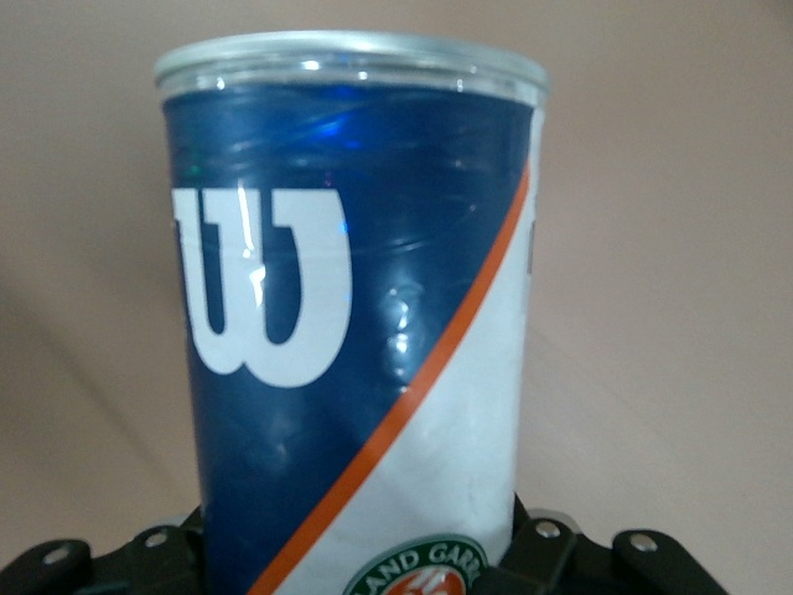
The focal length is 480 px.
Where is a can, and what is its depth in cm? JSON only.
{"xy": [353, 167], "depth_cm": 7.5}
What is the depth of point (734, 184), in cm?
26.7
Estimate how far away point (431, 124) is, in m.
0.077
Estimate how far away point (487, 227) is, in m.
0.086
